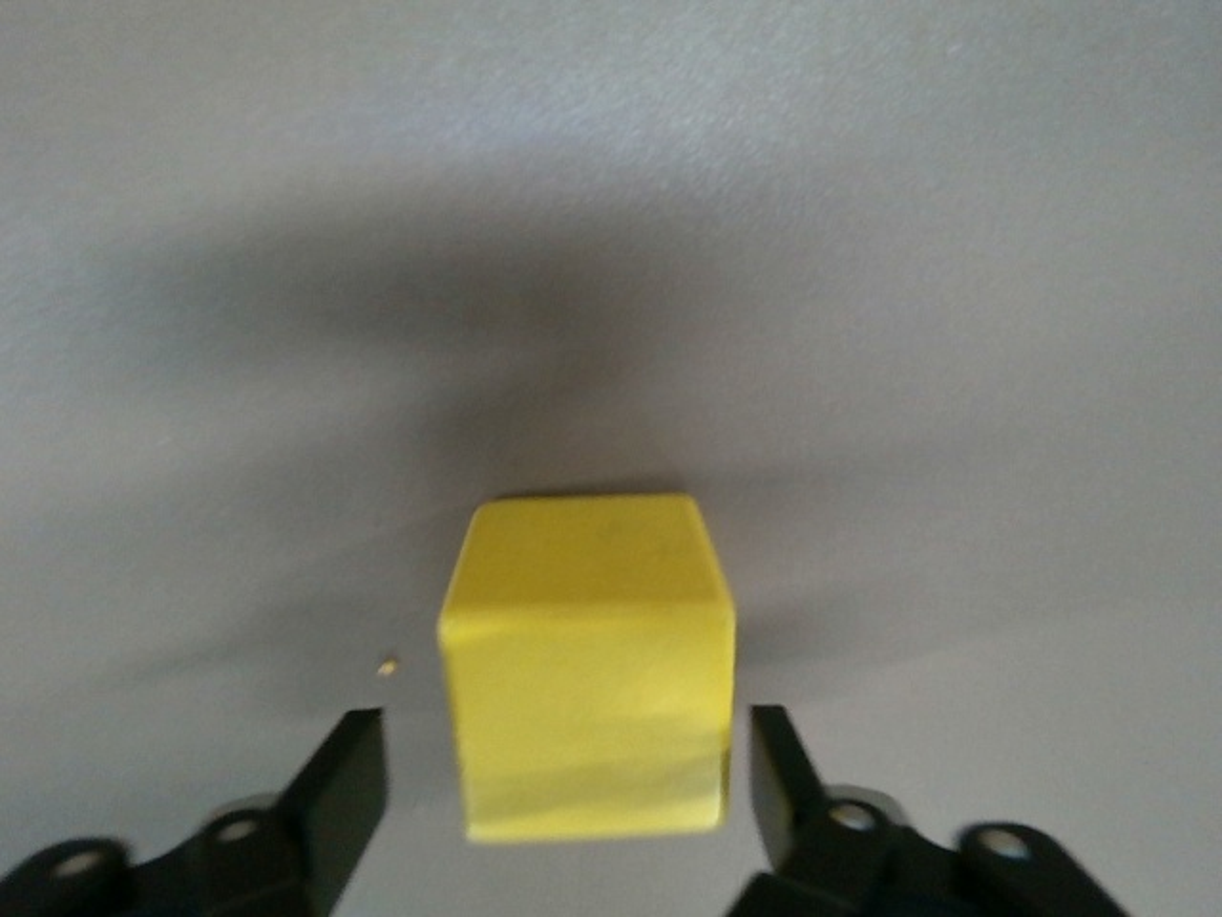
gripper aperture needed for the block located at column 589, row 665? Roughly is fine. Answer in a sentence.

To fit around the block located at column 589, row 665, the fingers should spread 5 centimeters.

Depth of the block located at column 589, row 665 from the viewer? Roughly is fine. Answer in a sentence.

The distance between the lens and the block located at column 589, row 665 is 13 centimeters.

